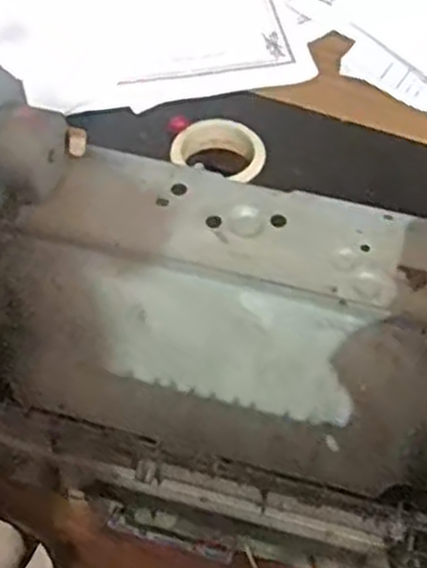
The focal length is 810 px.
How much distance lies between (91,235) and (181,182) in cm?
6.6

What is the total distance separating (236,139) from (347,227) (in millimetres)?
183

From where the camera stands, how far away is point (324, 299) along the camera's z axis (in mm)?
451

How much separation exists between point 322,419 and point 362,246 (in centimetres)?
10.3

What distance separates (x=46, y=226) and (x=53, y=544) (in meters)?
0.178

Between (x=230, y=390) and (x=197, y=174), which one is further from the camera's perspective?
(x=197, y=174)

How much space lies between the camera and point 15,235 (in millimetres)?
457

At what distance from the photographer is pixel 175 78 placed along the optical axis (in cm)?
66.2

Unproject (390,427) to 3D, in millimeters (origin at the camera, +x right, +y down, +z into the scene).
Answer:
(96, 78, 436)

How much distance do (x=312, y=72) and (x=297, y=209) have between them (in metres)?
0.221

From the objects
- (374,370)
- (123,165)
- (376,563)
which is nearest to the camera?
(376,563)

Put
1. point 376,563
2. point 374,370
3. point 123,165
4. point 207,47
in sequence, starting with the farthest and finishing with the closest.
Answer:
point 207,47 > point 123,165 > point 374,370 > point 376,563

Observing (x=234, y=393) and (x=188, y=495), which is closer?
(x=188, y=495)

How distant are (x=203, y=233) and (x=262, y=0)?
12.92 inches

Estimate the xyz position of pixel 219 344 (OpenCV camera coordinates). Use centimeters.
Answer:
(0.3, 3.4, 45.2)

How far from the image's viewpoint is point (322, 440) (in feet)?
1.445

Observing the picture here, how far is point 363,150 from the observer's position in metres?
0.639

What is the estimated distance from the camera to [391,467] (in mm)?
435

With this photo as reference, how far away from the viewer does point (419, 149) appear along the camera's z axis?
62.9 cm

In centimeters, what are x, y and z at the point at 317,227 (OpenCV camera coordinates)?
(6.1, -3.2, 47.8)

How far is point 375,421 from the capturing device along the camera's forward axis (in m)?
0.437

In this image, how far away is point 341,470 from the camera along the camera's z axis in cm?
43.9

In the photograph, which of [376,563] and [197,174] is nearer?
[376,563]
